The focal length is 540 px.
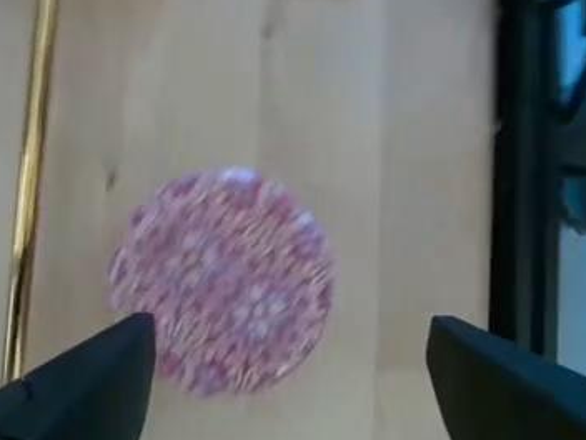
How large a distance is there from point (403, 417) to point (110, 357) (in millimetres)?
148

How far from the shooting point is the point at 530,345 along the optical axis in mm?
216

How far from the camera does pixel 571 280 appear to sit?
0.228 m

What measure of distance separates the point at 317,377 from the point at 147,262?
8.2 cm

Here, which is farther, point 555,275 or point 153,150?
point 555,275

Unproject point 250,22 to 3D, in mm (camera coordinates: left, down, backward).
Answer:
(15, -70, -192)

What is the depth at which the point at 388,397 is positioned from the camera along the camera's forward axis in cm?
19.9

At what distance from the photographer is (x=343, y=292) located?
7.71 inches

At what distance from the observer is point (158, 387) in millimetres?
172

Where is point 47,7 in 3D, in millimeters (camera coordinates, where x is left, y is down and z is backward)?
(80, -69, -171)

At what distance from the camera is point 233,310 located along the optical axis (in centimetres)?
14.2

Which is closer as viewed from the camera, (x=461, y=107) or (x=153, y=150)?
(x=153, y=150)

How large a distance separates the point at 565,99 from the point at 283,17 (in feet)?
0.389

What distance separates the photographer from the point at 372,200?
20.2 centimetres

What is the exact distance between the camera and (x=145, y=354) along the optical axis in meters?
0.095

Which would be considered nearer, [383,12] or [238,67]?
[238,67]

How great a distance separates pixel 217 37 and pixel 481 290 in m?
0.137

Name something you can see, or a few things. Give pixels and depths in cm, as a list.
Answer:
- sparkly pink cup (222, 279): 14.2 cm
